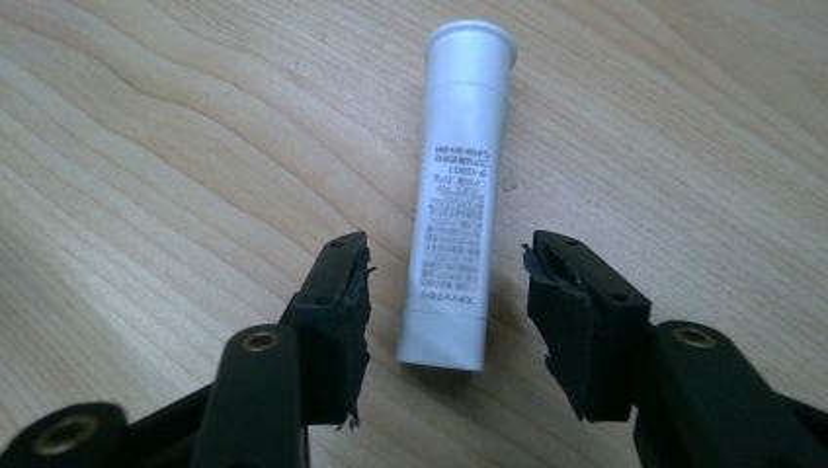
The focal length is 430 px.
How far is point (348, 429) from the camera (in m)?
0.109
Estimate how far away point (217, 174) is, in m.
0.130
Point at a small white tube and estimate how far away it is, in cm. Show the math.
Pixel: (455, 186)
Edge pixels: (418, 189), (494, 197)
Size in the image = sqrt((494 - 418)^2 + (197 - 189)^2) = 76 px
True size: about 1.8 cm
Distance = focal length * true size / size in the image = 430 * 1.8 / 76 = 10.2 cm
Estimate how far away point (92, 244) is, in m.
0.124
